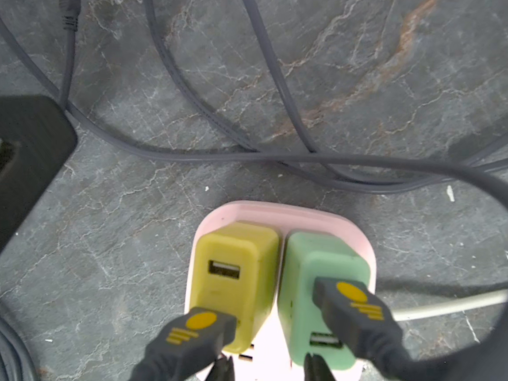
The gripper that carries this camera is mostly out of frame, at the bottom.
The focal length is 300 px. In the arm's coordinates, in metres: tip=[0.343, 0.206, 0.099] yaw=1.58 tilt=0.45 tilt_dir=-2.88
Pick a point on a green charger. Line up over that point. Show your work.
Green charger: at (303, 304)
Going straight down, the gripper lands at: (278, 336)
Offset right in the image ≈ 0.009 m
Offset up in the image ≈ 0.017 m
Image right, in the arm's axes = (cos(yaw), sin(yaw)) = (cos(1.58), sin(1.58)) = (-0.009, 1.000)
Image up, in the arm's axes = (-sin(yaw), cos(yaw)) = (-1.000, -0.009)
Move = offset right * image right + offset up * image up = 0.009 * (-0.009, 1.000) + 0.017 * (-1.000, -0.009) = (-0.017, 0.009) m
Goal = tip + move = (0.343, 0.206) + (-0.017, 0.009) = (0.326, 0.215) m
Length of the move = sqrt((-0.017)^2 + 0.009^2) = 0.019 m
Already lined up (within 0.02 m)? 0.019 < 0.02, so yes
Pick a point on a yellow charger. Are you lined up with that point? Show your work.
Yellow charger: at (235, 268)
Going straight down, the gripper lands at: (278, 336)
Offset right in the image ≈ -0.016 m
Offset up in the image ≈ 0.027 m
Image right, in the arm's axes = (cos(yaw), sin(yaw)) = (cos(1.58), sin(1.58)) = (-0.009, 1.000)
Image up, in the arm's axes = (-sin(yaw), cos(yaw)) = (-1.000, -0.009)
Move = offset right * image right + offset up * image up = -0.016 * (-0.009, 1.000) + 0.027 * (-1.000, -0.009) = (-0.027, -0.016) m
Goal = tip + move = (0.343, 0.206) + (-0.027, -0.016) = (0.316, 0.190) m
Length of the move = sqrt((-0.027)^2 + (-0.016)^2) = 0.031 m
Lined up (within 0.02 m)? 0.031 >= 0.02, so no
